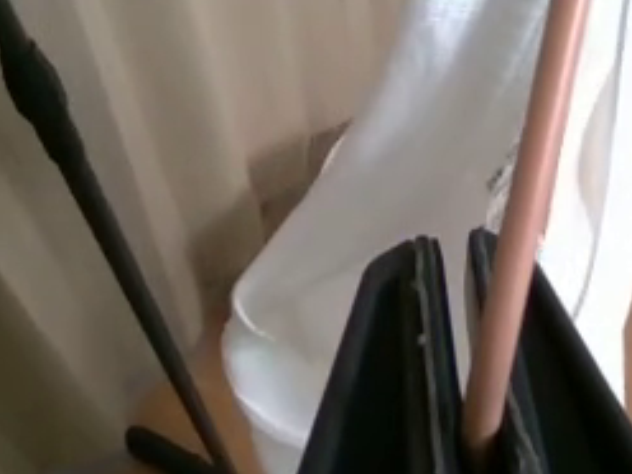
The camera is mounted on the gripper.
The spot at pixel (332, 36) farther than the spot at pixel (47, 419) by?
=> 0.33 metres.
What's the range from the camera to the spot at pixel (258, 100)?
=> 1.27 metres.
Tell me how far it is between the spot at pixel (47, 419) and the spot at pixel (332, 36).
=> 0.77 metres.
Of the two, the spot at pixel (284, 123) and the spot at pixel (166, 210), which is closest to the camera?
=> The spot at pixel (166, 210).
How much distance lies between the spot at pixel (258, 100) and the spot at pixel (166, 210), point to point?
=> 0.24 metres.
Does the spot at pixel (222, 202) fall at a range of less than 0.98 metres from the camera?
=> No.
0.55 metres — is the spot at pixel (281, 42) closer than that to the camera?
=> No.
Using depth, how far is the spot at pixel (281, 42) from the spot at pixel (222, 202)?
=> 0.25 metres.
